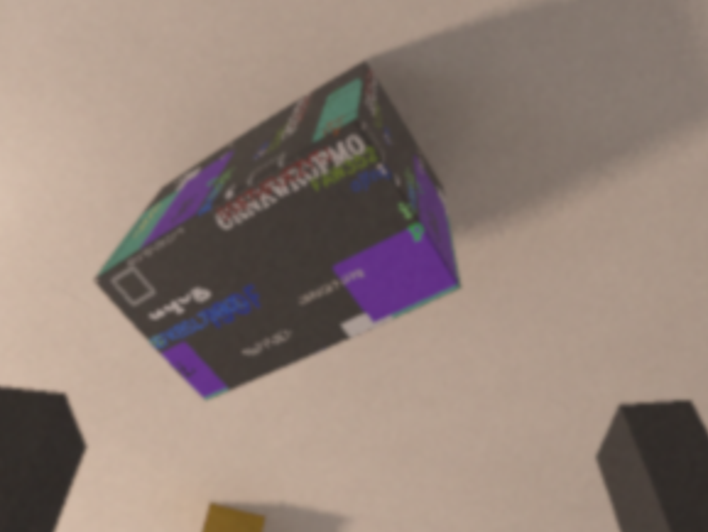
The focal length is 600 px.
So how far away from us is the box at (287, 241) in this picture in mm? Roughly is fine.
160

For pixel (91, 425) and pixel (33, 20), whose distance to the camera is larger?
pixel (91, 425)

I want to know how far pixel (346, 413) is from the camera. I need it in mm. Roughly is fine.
291

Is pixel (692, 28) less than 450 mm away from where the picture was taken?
yes

